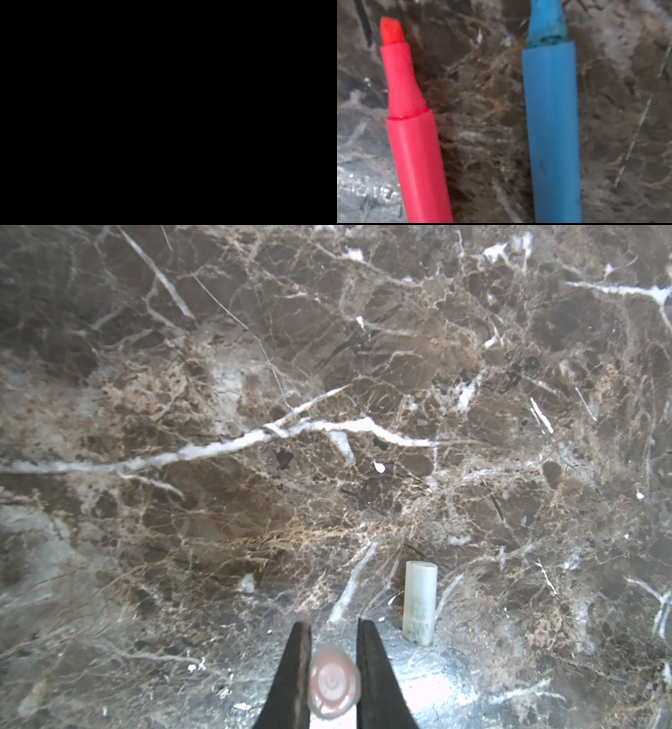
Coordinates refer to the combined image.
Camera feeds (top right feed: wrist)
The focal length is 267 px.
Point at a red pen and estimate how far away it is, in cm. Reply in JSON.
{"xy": [428, 191], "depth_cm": 8.3}
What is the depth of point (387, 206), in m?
0.101
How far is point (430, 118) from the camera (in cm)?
8.0
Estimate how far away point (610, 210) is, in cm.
9.9
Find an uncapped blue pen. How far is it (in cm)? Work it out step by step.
Position in the image: (554, 172)
Endpoints: (528, 135), (578, 133)
Size in pixels = √((578 − 528)² + (135 − 133)²) = 50 px
True size ≈ 1.4 cm
Depth = focal length × true size / size in pixels = 267 × 1.4 / 50 = 7.5 cm
